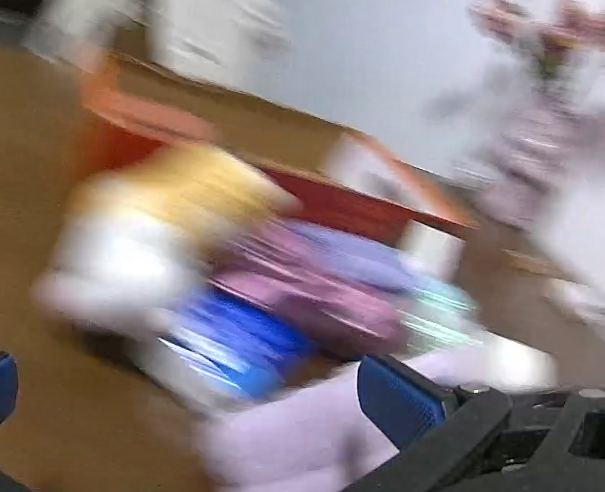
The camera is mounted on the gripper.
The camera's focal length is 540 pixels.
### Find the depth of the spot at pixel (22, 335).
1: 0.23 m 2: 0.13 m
1: 0.23 m

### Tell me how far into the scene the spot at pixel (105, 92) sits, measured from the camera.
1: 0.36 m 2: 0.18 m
1: 0.36 m

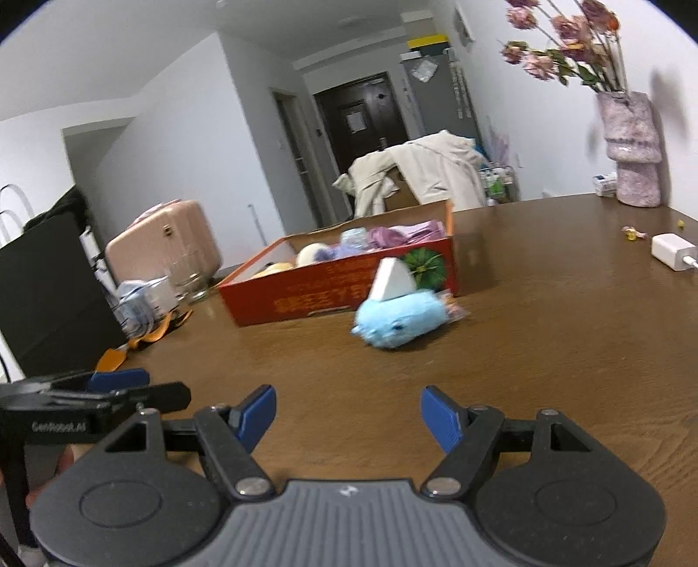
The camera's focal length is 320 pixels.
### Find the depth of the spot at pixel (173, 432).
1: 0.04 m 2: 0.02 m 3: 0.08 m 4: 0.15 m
3: 0.08 m

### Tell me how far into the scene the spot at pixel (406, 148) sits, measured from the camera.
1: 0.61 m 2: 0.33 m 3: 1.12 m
3: 1.12 m

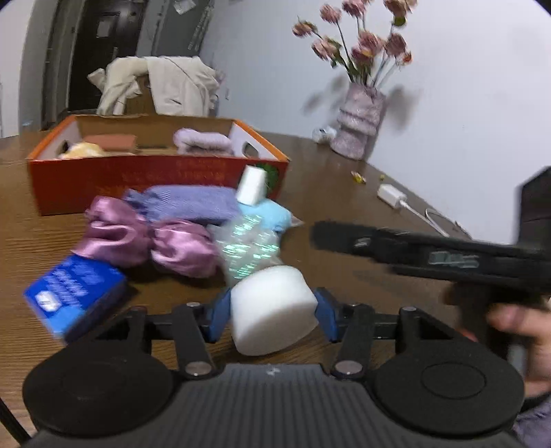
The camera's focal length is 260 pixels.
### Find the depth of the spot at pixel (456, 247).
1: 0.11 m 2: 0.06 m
1: 0.11 m

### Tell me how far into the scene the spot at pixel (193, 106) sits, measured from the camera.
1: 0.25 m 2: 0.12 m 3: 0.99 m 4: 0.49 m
3: 0.99 m

